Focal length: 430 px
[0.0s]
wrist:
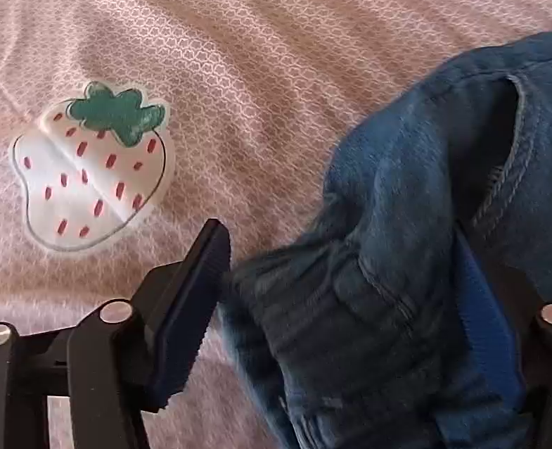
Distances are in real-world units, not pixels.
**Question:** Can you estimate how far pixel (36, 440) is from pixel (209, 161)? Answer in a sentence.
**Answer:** The distance separating pixel (209, 161) and pixel (36, 440) is roughly 10.9 centimeters.

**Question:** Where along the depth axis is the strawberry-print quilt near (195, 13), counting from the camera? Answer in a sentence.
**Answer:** The z-distance from the camera to the strawberry-print quilt near (195, 13) is 17.2 centimeters.

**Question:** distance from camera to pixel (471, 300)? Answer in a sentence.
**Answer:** In camera coordinates, pixel (471, 300) has a depth of 9.1 centimeters.

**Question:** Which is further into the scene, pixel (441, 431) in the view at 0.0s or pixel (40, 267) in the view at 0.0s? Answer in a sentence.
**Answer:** Ranking pixel (441, 431) in the view at 0.0s and pixel (40, 267) in the view at 0.0s by depth, the farther comes out as pixel (40, 267) in the view at 0.0s.

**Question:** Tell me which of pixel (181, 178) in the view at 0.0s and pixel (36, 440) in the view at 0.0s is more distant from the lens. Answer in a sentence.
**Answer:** Between pixel (181, 178) in the view at 0.0s and pixel (36, 440) in the view at 0.0s, the one lying at greater depth is pixel (181, 178) in the view at 0.0s.

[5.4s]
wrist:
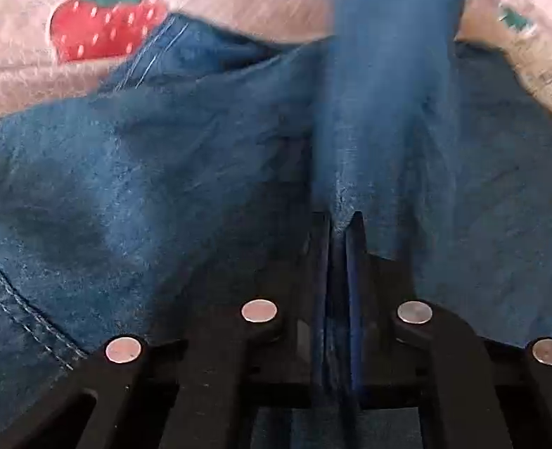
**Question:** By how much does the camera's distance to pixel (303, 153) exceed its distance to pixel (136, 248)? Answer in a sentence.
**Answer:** Relative to pixel (136, 248), pixel (303, 153) is further back by 2.5 centimeters.

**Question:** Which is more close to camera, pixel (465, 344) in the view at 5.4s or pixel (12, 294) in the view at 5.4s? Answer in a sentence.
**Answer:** Of pixel (465, 344) in the view at 5.4s and pixel (12, 294) in the view at 5.4s, the lower depth value goes to pixel (465, 344) in the view at 5.4s.

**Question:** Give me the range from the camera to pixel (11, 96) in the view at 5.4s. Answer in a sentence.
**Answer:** Along the camera's viewing axis, pixel (11, 96) in the view at 5.4s is 13.6 centimeters out.

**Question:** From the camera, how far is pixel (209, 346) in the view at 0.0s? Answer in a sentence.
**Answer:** The camera sees pixel (209, 346) in the view at 0.0s at a depth of 12.9 centimeters.

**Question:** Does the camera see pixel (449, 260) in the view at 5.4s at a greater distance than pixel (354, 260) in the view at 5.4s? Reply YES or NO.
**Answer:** YES.

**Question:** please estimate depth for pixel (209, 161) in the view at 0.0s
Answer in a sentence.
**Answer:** Looking through the camera, pixel (209, 161) in the view at 0.0s is about 15.0 centimeters away.

